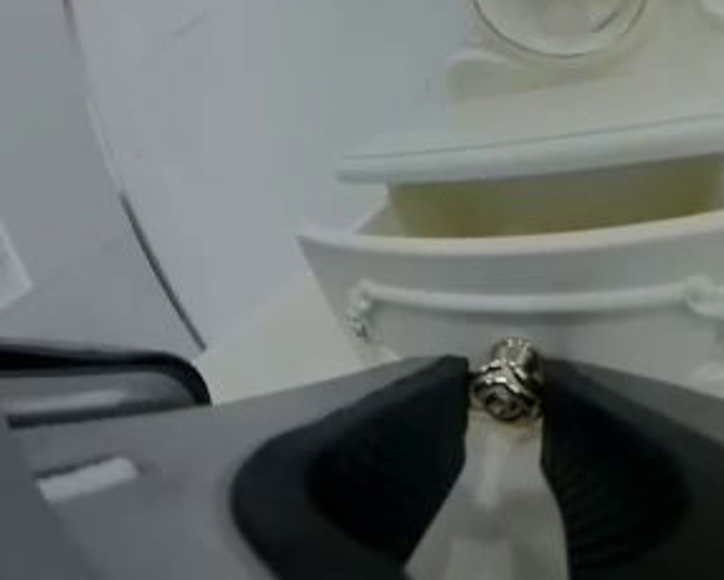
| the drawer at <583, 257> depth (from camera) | 89mm |
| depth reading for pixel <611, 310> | 90mm |
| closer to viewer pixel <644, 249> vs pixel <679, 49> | pixel <644, 249> |
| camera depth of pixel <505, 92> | 217mm |
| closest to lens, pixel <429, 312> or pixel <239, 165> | pixel <429, 312> |
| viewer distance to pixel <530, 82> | 201mm |
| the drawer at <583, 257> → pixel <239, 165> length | 484mm |
